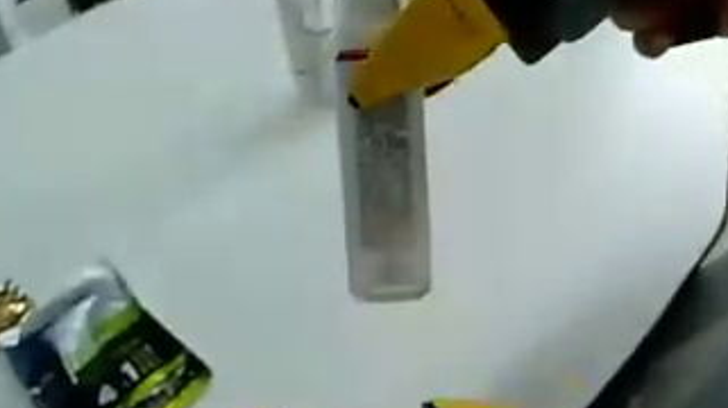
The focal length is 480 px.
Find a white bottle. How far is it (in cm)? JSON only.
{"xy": [382, 141], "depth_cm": 14.5}
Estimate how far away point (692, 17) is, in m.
0.154
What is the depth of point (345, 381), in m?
0.254
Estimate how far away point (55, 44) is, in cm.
80.8
